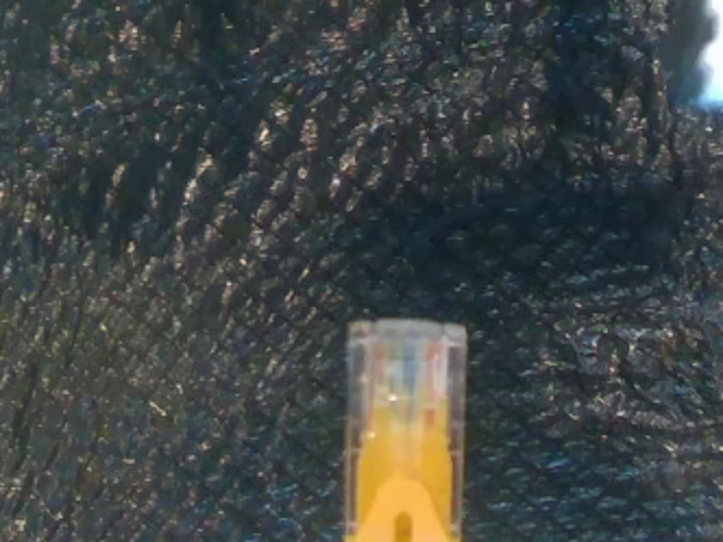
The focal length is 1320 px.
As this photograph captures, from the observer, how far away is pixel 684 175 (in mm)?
392

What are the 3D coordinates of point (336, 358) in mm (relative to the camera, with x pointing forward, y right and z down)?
(404, -8, 27)

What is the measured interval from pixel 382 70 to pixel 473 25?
0.103 ft

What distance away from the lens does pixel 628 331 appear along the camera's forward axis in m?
0.388

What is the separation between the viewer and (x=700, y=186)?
0.391 m

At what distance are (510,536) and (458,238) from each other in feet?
0.297

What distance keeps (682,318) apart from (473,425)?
69 millimetres

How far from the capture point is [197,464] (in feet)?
1.335

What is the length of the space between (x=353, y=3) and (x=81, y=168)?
0.331 ft

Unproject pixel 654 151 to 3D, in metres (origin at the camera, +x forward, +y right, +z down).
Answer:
(0.394, 0.087, -0.036)

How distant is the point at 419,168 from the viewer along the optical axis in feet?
1.335

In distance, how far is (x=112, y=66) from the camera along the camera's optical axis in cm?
43.0

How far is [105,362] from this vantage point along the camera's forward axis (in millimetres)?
417

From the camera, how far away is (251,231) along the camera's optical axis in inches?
16.30

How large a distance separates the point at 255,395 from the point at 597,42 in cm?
14.9

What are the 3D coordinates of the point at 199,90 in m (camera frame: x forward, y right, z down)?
(0.423, -0.051, -0.057)

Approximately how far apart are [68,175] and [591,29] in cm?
17.0

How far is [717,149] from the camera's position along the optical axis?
391 millimetres
